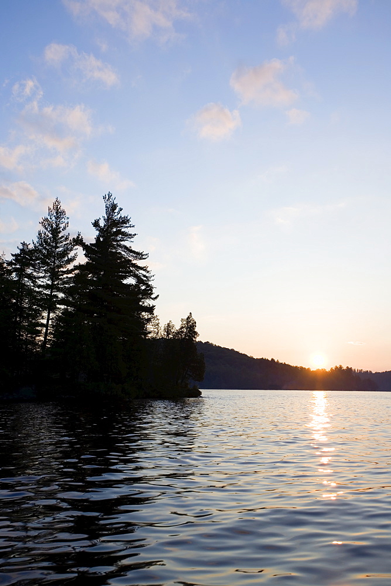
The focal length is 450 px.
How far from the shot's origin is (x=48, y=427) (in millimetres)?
22844

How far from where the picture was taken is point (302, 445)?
1961cm

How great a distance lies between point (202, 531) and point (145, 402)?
158ft

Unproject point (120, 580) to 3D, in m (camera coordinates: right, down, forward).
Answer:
(-0.90, 3.48, 5.50)

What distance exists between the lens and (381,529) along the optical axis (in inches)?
318

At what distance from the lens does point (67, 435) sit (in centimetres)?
1997

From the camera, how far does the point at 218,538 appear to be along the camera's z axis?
23.9 feet

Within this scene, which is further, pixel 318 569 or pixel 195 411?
pixel 195 411

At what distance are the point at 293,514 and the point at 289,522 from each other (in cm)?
59

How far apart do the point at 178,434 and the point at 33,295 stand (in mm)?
40155

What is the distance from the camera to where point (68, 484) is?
1087 centimetres

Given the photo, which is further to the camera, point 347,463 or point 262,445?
point 262,445

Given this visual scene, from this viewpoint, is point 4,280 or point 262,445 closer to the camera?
point 262,445

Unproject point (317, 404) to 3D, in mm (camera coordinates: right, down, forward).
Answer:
(18956, 17320, 70500)

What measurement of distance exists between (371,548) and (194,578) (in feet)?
10.1

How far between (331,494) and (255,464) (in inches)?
160

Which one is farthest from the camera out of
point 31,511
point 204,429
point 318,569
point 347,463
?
point 204,429

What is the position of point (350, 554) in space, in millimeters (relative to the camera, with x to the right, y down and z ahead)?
(2310, 3876, 6746)

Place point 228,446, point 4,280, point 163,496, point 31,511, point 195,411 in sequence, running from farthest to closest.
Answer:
point 4,280 > point 195,411 > point 228,446 > point 163,496 > point 31,511

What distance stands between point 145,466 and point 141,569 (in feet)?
26.2

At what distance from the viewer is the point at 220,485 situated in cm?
1135

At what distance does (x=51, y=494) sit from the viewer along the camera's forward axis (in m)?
9.84

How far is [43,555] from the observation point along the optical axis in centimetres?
621
